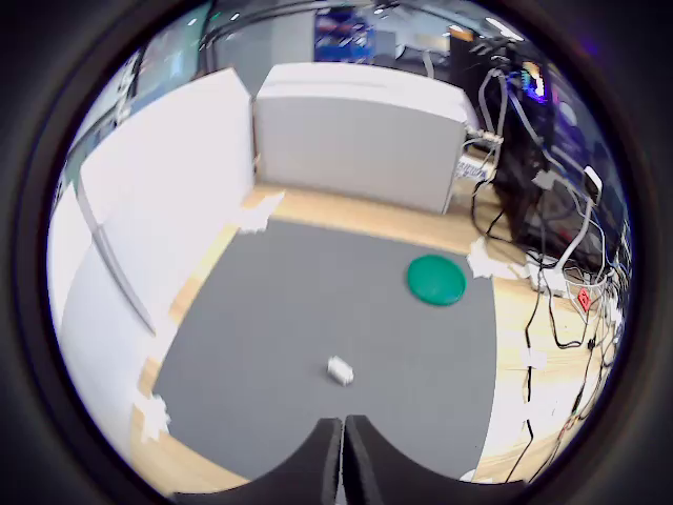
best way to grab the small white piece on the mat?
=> pinch it across its narrow sides
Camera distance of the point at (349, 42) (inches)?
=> 135.8in
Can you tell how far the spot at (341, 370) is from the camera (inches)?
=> 10.7in
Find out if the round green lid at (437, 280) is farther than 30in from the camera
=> no
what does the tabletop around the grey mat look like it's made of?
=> It looks like light-coloured wood or a wood-effect laminate.
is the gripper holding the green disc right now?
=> no, it's lying on the mat
